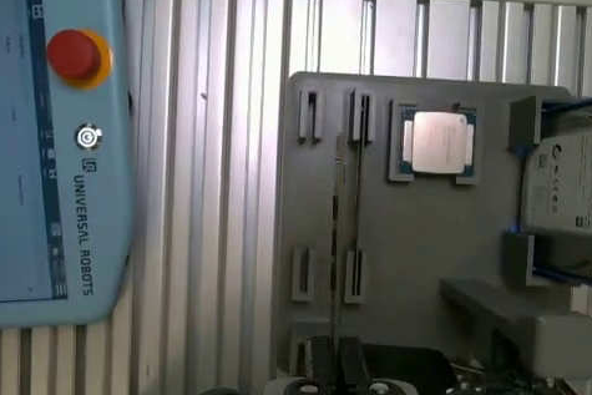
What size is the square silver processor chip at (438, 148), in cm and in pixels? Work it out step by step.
Real size: about 4.2 cm
Edge pixels: (438, 112), (438, 173)
Size in pixels = 173 - 112 = 61 px
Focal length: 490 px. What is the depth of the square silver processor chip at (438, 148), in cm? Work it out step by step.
Distance from the camera = focal length * real size / size in pixels = 490 * 4.2 / 61 = 33.7 cm
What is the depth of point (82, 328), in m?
0.358
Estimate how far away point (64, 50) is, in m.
0.290
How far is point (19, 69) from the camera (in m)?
0.313
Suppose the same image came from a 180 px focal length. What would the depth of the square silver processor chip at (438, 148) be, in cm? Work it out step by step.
Distance from the camera = focal length * real size / size in pixels = 180 * 4.2 / 61 = 12.4 cm
